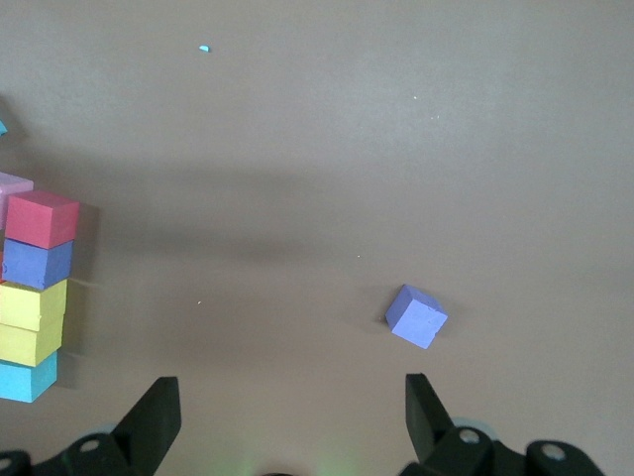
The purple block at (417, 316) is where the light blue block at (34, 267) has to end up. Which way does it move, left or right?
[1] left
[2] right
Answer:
2
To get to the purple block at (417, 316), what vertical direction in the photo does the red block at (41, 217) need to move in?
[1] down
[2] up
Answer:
1
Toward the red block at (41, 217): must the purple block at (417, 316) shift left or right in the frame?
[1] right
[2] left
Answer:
2
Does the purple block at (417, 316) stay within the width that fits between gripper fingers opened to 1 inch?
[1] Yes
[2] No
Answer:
2
